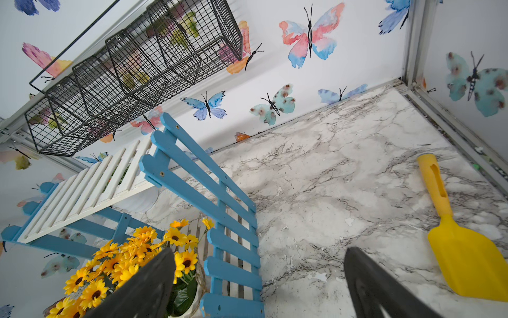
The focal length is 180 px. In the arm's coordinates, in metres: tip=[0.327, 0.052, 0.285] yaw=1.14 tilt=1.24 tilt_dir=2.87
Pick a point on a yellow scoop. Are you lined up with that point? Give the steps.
Yellow scoop: pixel (462, 248)
Going straight down, the gripper lands at: (331, 309)
Offset right in the image ~ 0.192 m
Offset up in the image ~ 0.055 m
Image right, in the arm's axes = (cos(yaw), sin(yaw)) = (cos(1.14), sin(1.14)) = (0.418, 0.909)
Image up, in the arm's axes = (-sin(yaw), cos(yaw)) = (-0.909, 0.418)
Move = offset right * image right + offset up * image up = 0.192 * (0.418, 0.909) + 0.055 * (-0.909, 0.418) = (0.030, 0.198) m
Target = tip + move = (0.327, 0.052) + (0.030, 0.198) = (0.357, 0.250) m
Distance to move = sqrt(0.030**2 + 0.198**2) = 0.200 m
Lined up (within 0.02 m)? 0.200 >= 0.02, so no
